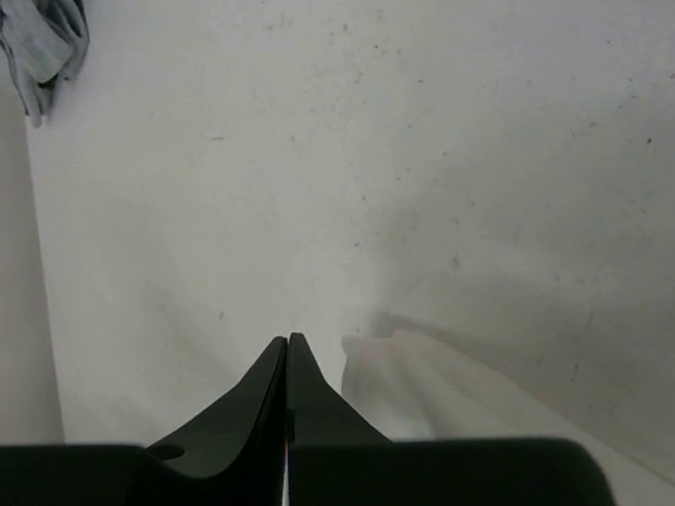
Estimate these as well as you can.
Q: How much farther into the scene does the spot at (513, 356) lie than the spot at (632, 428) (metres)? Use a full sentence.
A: Seen from the camera, the spot at (513, 356) lies further off than the spot at (632, 428) by about 0.021 m.
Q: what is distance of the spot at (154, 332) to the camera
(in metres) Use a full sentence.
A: The spot at (154, 332) lies at roughly 0.339 m from the camera.
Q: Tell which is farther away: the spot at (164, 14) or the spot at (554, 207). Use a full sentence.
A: Looking at the spot at (164, 14) and the spot at (554, 207), the one further back is the spot at (164, 14).
